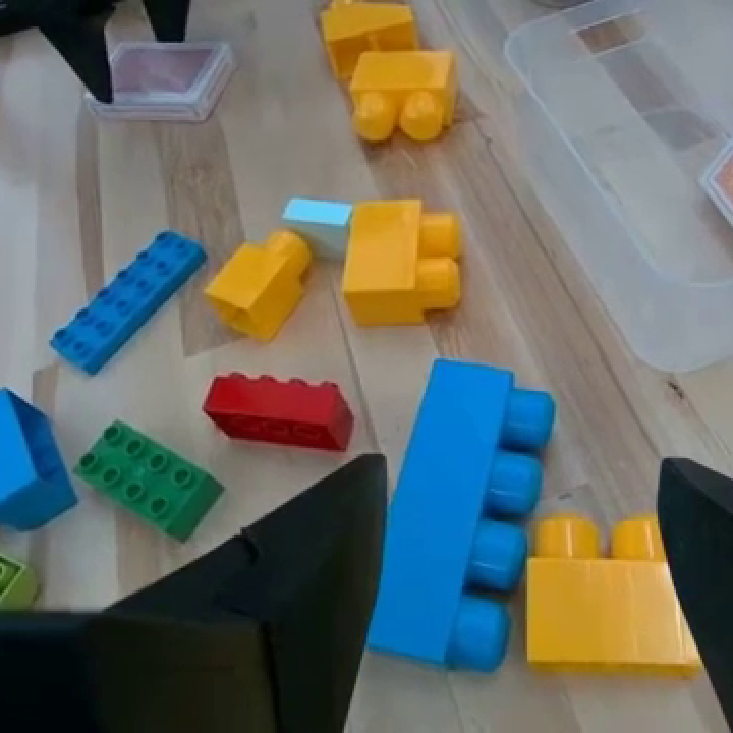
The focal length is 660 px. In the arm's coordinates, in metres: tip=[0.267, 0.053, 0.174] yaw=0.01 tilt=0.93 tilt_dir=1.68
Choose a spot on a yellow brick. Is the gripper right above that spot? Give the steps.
Yellow brick: at (255, 288)
Going straight down, the gripper lands at: (546, 652)
Offset right in the image: about -0.141 m
Offset up in the image: about 0.179 m
Image right, in the arm's axes = (cos(yaw), sin(yaw)) = (cos(0.01), sin(0.01)) = (1.000, 0.010)
Image up, in the arm's axes = (-sin(yaw), cos(yaw)) = (-0.010, 1.000)
Move = offset right * image right + offset up * image up = -0.141 * (1.000, 0.010) + 0.179 * (-0.010, 1.000) = (-0.143, 0.178) m
New position = tip + move = (0.267, 0.053) + (-0.143, 0.178) = (0.124, 0.231) m
Length of the move = sqrt((-0.143)^2 + 0.178^2) = 0.228 m
Lined up (within 0.02 m)? 0.228 >= 0.02, so no
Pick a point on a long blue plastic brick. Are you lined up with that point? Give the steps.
Long blue plastic brick: at (147, 282)
Going straight down, the gripper lands at: (546, 652)
Offset right in the image: about -0.217 m
Offset up in the image: about 0.204 m
Image right, in the arm's axes = (cos(yaw), sin(yaw)) = (cos(0.01), sin(0.01)) = (1.000, 0.010)
Image up, in the arm's axes = (-sin(yaw), cos(yaw)) = (-0.010, 1.000)
Move = offset right * image right + offset up * image up = -0.217 * (1.000, 0.010) + 0.204 * (-0.010, 1.000) = (-0.219, 0.202) m
New position = tip + move = (0.267, 0.053) + (-0.219, 0.202) = (0.048, 0.255) m
Length of the move = sqrt((-0.219)^2 + 0.202^2) = 0.298 m
Lined up (within 0.02 m)? 0.298 >= 0.02, so no
